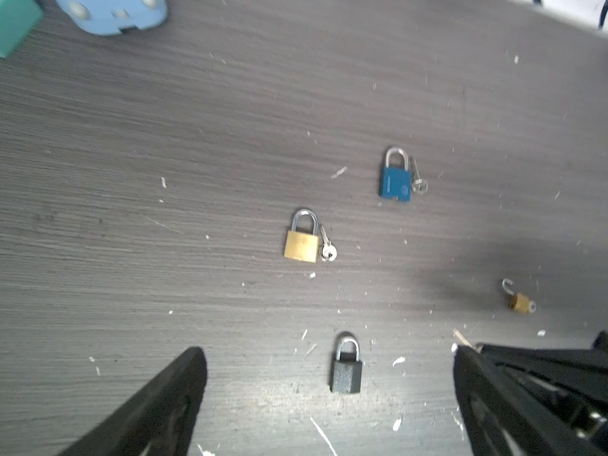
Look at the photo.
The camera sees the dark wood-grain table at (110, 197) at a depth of 26.5 cm.
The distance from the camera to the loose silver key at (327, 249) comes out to 28.6 cm.
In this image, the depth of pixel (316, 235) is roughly 28.1 cm.
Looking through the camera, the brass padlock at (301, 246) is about 27.6 cm away.
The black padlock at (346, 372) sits 26.7 cm from the camera.
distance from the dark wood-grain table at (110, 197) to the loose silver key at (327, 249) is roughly 22.1 cm
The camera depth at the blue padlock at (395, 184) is 29.7 cm.
